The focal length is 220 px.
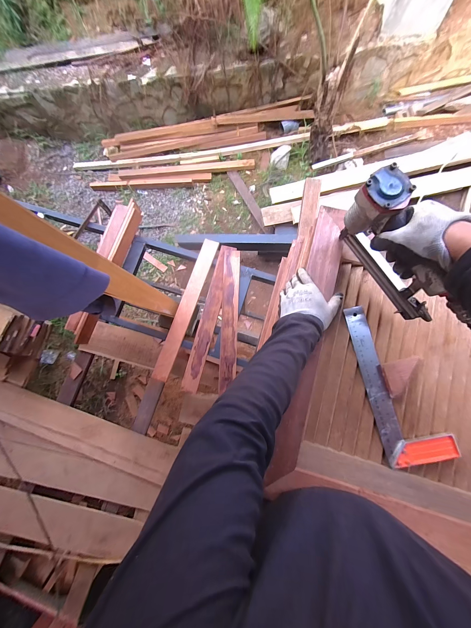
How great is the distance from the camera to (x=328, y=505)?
29.7 centimetres

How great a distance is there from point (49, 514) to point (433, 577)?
1860 millimetres

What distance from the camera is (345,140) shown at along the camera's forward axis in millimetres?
2102

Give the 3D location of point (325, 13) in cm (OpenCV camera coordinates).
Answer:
(67.7, -225.1, 167.8)

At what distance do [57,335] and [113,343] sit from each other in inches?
46.08

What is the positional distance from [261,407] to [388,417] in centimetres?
31.4

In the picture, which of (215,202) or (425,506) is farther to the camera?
(215,202)

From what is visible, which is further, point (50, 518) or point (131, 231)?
point (50, 518)

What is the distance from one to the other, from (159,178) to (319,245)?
2291mm

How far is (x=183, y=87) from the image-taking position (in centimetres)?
186.7

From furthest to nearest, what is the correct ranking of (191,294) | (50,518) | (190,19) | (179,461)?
(190,19), (50,518), (191,294), (179,461)

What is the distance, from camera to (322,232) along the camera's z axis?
48.0cm

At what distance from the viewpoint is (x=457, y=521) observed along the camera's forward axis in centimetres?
38.2

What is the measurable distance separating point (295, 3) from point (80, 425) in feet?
10.783

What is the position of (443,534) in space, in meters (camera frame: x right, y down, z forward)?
(0.357, 0.377, 0.384)

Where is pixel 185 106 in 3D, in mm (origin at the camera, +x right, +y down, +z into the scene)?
(-452, -1873, 2019)

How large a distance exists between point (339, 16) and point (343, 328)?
2.681m

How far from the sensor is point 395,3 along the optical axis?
5.309 feet

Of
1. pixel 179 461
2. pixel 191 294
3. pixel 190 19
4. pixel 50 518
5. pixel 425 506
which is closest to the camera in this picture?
pixel 179 461

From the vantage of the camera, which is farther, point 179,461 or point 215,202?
point 215,202

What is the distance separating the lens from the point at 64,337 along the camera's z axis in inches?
82.56

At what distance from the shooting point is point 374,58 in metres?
1.814

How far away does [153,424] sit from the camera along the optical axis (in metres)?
1.896
